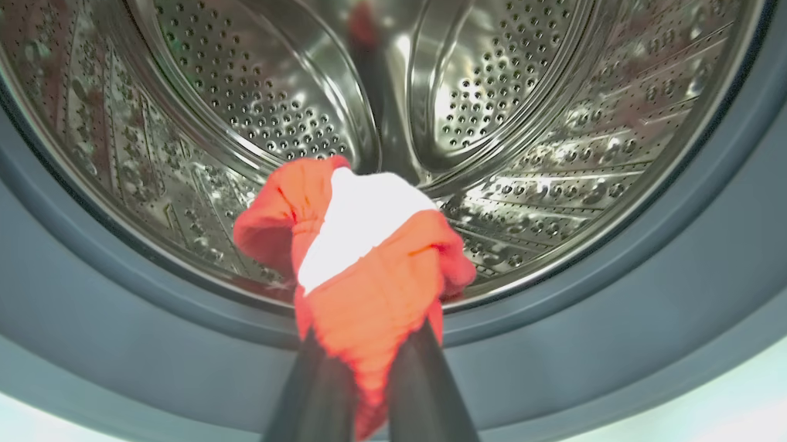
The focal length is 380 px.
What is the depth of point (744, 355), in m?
0.136
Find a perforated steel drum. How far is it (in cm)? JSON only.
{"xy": [531, 89], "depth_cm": 45.0}
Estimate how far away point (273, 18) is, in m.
0.388
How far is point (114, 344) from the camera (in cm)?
14.6
